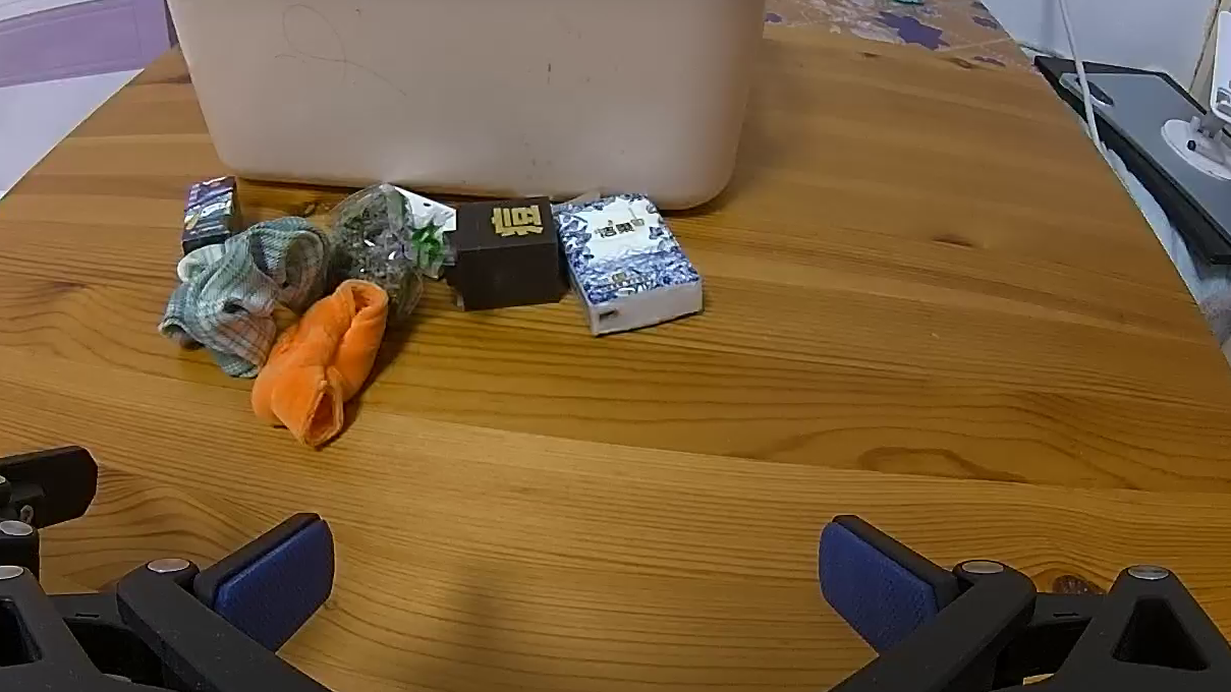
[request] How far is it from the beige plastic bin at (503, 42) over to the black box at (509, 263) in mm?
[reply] Approximately 90 mm.
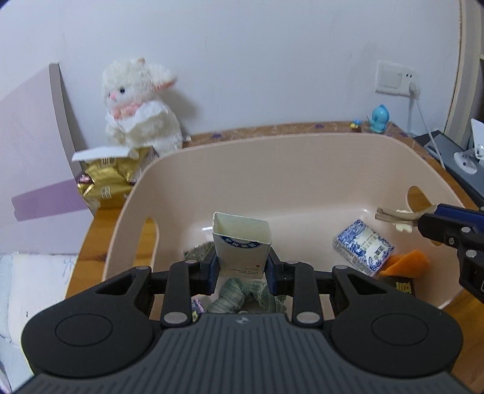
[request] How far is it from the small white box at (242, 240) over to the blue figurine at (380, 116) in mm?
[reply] Approximately 526 mm.
